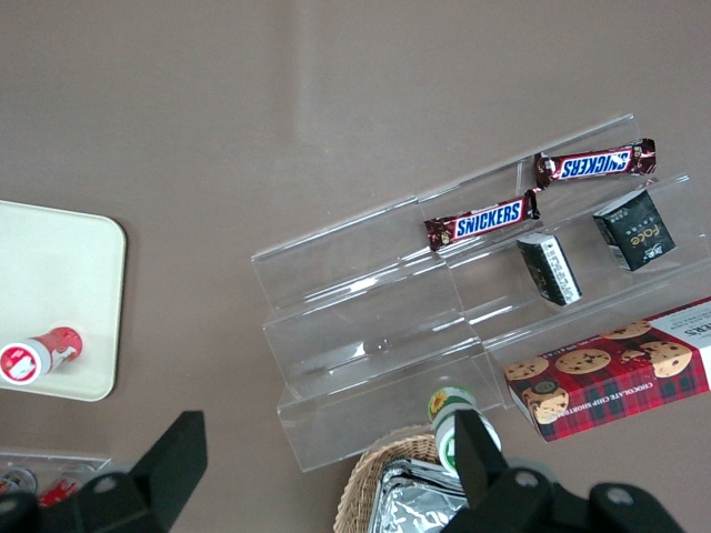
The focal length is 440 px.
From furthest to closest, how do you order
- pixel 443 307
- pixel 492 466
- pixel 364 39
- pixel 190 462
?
pixel 364 39
pixel 443 307
pixel 190 462
pixel 492 466

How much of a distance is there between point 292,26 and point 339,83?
0.288 feet

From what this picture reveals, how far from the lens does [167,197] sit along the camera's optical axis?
0.569 m

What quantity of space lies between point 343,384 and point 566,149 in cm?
40.1

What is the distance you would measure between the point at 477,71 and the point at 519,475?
1.779ft

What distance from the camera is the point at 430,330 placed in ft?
1.686

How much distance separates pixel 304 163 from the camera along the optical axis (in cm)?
56.3

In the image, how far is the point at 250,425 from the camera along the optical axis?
60.6 centimetres

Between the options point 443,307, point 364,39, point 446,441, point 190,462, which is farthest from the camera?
point 364,39

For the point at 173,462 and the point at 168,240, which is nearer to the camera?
the point at 173,462

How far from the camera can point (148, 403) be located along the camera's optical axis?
60.3 centimetres

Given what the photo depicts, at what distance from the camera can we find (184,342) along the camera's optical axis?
0.592 m

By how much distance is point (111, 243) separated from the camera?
0.573 m

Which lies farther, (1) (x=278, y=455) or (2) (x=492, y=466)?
(1) (x=278, y=455)

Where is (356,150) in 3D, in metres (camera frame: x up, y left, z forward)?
(0.144, 0.008, 0.561)

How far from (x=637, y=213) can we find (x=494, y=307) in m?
0.196

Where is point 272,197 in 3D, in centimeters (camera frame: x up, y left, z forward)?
(8.5, 11.5, 56.7)

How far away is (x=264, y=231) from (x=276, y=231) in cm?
1.4

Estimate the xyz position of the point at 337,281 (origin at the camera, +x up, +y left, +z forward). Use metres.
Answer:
(-0.024, 0.033, 0.577)

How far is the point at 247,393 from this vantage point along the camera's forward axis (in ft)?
1.972

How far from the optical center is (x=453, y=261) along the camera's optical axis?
0.574m

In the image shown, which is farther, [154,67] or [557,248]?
[154,67]

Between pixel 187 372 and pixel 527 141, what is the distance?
1.766 ft
